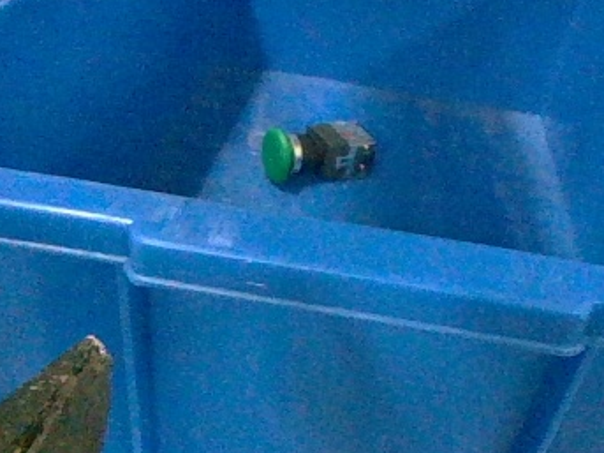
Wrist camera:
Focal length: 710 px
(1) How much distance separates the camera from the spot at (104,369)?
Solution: In this image, the depth of the spot at (104,369) is roughly 4.0 inches.
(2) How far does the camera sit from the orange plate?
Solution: I can't find the orange plate in this picture.
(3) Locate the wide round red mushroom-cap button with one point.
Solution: This photo doesn't show any wide round red mushroom-cap button.
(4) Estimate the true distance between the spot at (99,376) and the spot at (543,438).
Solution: The distance of the spot at (99,376) from the spot at (543,438) is about 6.0 inches.
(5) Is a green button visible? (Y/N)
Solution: Y
